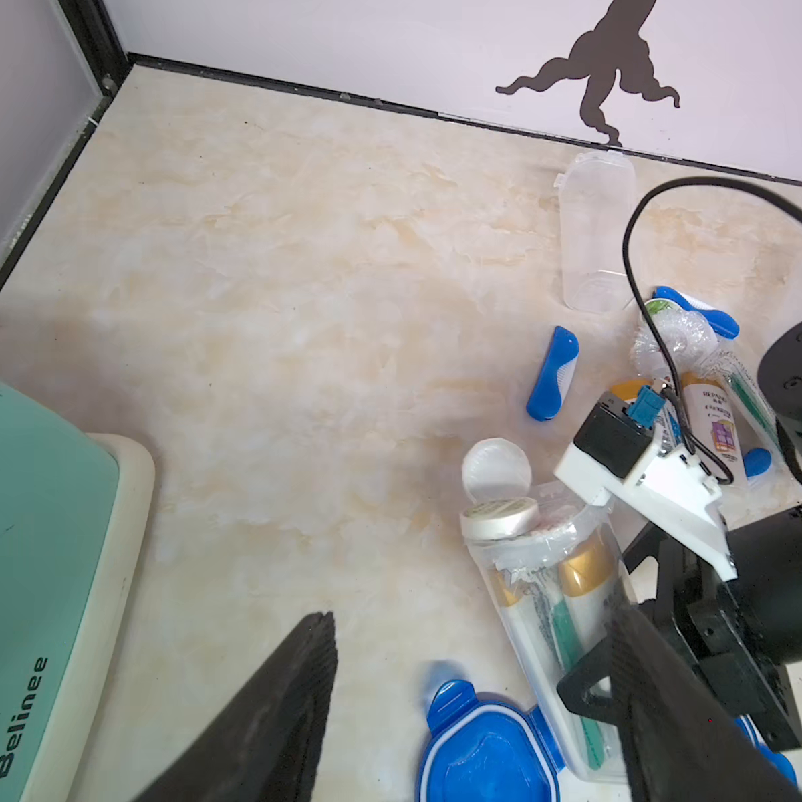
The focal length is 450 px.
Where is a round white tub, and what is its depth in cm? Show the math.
Pixel: (501, 518)
Edge pixels: (461, 525), (539, 513)
Span in the image = sqrt((539 - 461)^2 + (525 - 513)^2) = 79 px
True span: about 4.2 cm
Distance from the camera = focal length * true span / span in the image = 450 * 4.2 / 79 = 23.9 cm
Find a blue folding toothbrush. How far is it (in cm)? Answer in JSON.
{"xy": [553, 374], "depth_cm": 40.9}
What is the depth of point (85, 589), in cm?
24.1
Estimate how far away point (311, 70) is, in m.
0.549
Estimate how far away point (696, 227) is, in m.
0.563
